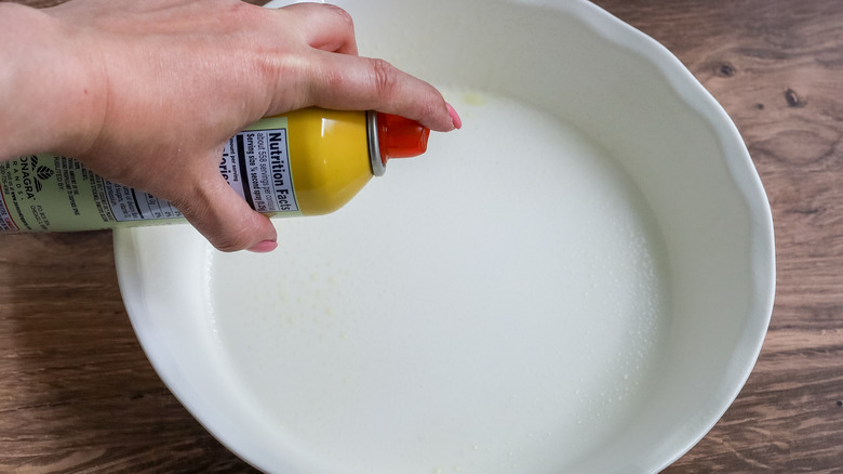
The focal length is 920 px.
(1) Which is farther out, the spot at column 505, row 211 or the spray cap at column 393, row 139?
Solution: spot at column 505, row 211
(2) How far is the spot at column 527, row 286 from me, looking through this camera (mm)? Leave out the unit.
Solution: 574
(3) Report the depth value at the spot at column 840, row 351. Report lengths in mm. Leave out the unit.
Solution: 559
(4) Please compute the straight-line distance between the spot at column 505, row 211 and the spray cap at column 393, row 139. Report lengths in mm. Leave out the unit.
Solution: 159
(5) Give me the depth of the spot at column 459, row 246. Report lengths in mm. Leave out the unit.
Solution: 583
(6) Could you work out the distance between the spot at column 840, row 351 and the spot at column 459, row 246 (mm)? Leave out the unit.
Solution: 240
